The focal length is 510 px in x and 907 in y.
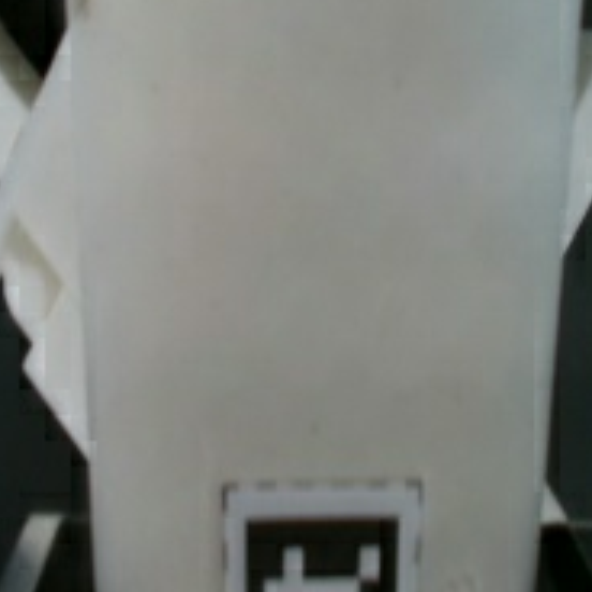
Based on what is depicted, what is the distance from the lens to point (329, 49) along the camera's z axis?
2.57 inches

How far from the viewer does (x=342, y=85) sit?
6.6 cm

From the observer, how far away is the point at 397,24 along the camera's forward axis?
65mm

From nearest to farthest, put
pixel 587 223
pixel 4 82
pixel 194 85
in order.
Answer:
pixel 194 85
pixel 4 82
pixel 587 223

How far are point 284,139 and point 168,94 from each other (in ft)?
0.050

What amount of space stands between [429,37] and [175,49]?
0.033 metres

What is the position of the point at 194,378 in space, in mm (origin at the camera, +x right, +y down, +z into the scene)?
(-14, 6, 70)

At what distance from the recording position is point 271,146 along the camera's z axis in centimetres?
6.6

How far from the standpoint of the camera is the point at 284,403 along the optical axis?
71 millimetres

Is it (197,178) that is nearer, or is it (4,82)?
(197,178)

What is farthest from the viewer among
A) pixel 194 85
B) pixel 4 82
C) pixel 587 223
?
pixel 587 223

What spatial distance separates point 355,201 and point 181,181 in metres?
0.023

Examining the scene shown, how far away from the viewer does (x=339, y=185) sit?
0.068 meters

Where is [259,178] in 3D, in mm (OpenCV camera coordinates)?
(-5, -9, 67)

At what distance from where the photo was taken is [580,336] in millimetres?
247

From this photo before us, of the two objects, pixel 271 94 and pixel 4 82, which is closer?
pixel 271 94

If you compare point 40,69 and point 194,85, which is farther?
point 40,69

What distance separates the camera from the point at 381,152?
67 millimetres

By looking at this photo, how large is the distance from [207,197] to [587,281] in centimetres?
23.0

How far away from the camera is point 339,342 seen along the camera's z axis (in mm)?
70

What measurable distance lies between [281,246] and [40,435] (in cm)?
21.3

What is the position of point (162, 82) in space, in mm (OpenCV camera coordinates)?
(-17, -15, 65)

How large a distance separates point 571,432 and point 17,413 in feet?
0.872
